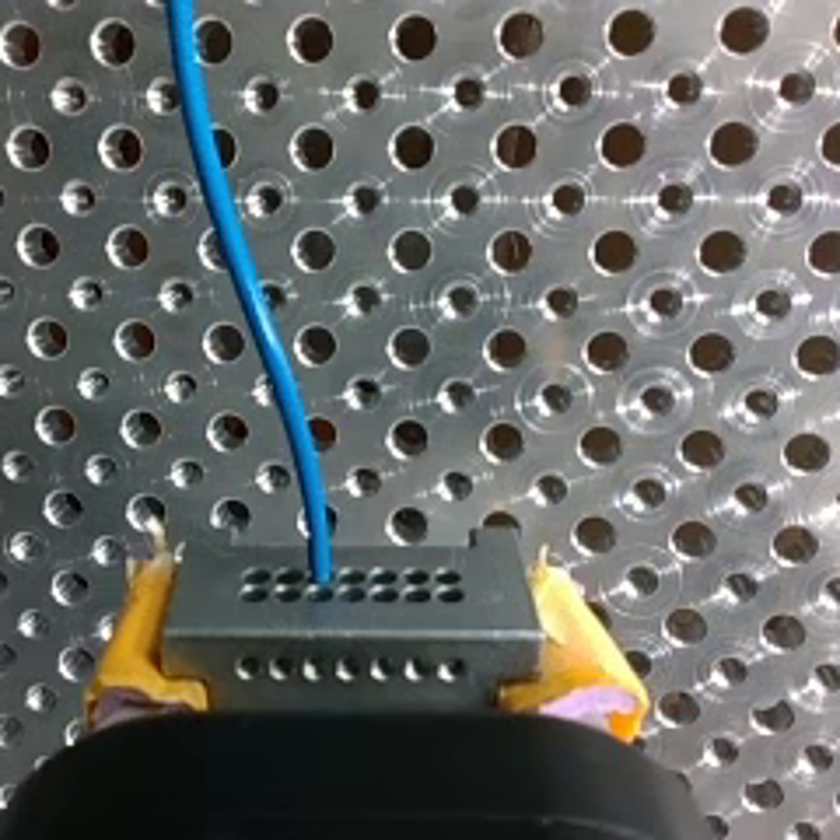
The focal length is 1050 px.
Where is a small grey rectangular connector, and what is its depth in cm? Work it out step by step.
Location: (407, 638)
Edges: (165, 638), (535, 616)
Span in pixels = sqrt((535 - 165)**2 + (638 - 616)**2) = 371 px
Real span ~ 4.0 cm
Depth = focal length * real span / span in pixels = 1050 * 4.0 / 371 = 11.3 cm
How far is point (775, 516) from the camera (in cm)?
22.0
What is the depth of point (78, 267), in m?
0.227
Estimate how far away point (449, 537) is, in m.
0.232
